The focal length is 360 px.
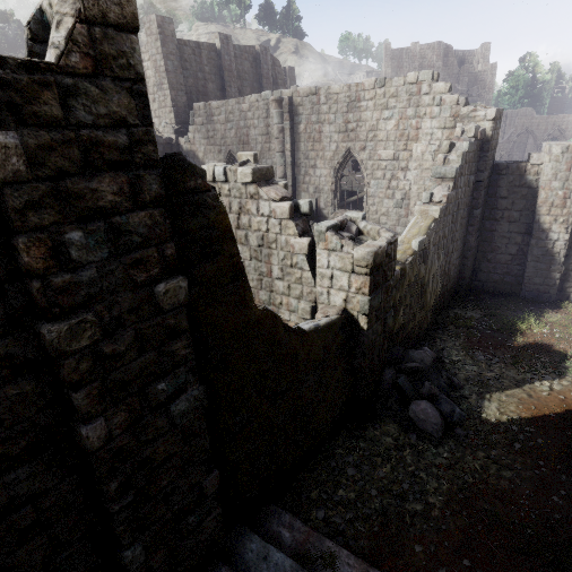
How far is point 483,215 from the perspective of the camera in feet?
49.9

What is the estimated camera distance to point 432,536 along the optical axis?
6046 millimetres

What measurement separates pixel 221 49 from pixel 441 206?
906 inches

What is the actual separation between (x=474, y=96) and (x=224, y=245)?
7286cm

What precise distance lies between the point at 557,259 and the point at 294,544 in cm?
1493

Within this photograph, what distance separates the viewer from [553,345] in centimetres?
1167

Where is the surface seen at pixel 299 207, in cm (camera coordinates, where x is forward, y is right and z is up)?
(902, 34, 195)

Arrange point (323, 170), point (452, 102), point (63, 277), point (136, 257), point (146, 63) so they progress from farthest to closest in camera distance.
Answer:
point (146, 63)
point (323, 170)
point (452, 102)
point (136, 257)
point (63, 277)

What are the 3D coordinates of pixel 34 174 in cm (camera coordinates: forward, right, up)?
(285, -186, 83)

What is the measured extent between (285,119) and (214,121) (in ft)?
19.2

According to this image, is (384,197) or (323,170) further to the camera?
(323,170)

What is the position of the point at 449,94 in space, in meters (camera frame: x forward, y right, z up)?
(14.07, 6.46, 7.54)

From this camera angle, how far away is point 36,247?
2.93 meters

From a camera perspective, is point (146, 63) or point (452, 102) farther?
point (146, 63)

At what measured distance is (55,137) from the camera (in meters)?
2.91

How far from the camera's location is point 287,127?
18.9 metres

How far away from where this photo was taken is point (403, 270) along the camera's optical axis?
394 inches

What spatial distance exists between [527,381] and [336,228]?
24.0ft

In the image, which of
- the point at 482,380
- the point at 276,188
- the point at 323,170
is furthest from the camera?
the point at 323,170

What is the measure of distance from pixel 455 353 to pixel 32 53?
12.0 m

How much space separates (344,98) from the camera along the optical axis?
1686 centimetres

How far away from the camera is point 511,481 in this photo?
691cm

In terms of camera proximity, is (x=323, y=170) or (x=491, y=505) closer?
(x=491, y=505)
